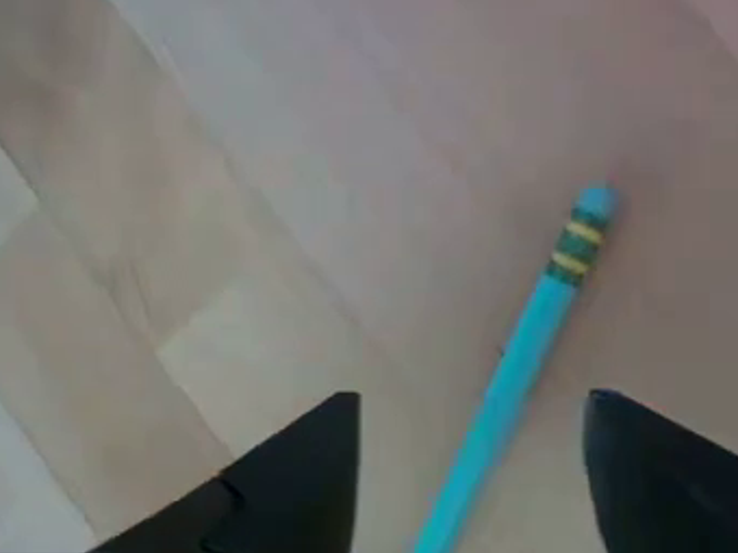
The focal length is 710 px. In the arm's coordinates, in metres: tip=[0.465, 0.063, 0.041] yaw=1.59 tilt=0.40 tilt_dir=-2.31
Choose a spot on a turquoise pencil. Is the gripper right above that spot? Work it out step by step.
Turquoise pencil: at (495, 400)
Spot straight below the gripper: (510, 384)
Error right in the image ≈ -0.003 m
Error up in the image ≈ -0.004 m
Image right, in the arm's axes = (cos(yaw), sin(yaw)) = (cos(1.59), sin(1.59)) = (-0.019, 1.000)
Image up, in the arm's axes = (-sin(yaw), cos(yaw)) = (-1.000, -0.019)
Move = error right × image right + error up × image up = -0.003 × (-0.019, 1.000) + (-0.004) × (-1.000, -0.019) = (0.004, -0.003) m
Goal = tip + move = (0.465, 0.063) + (0.004, -0.003) = (0.469, 0.060) m
Distance to move = √(0.004² + (-0.003)²) = 0.005 m
Lined up (within 0.02 m)? 0.005 < 0.02, so yes
